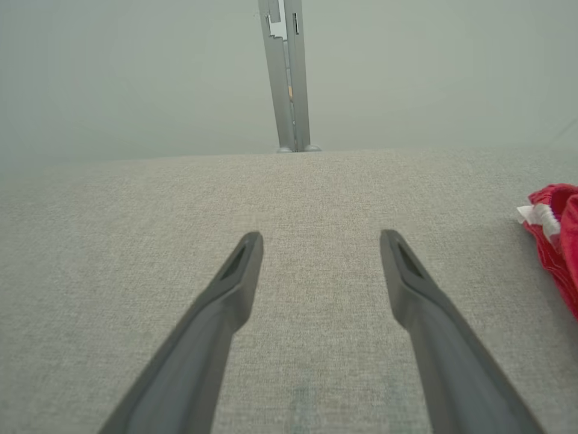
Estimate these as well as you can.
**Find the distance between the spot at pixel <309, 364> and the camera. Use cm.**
17.1 cm.

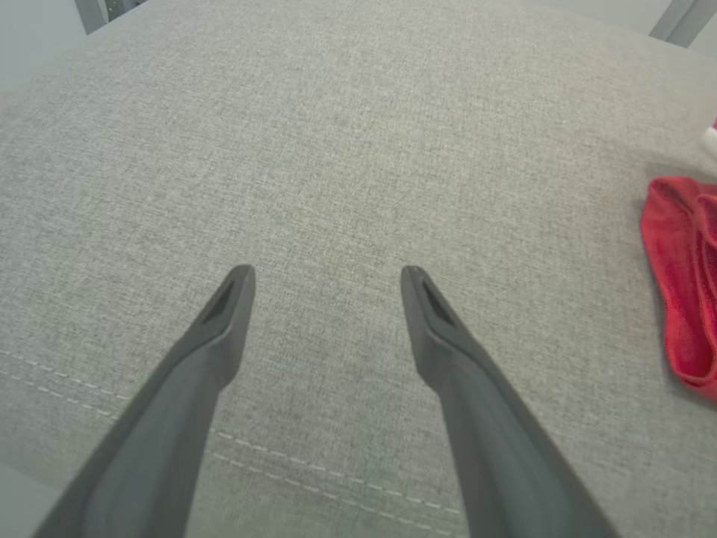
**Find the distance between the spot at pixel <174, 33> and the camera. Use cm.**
22.0 cm.

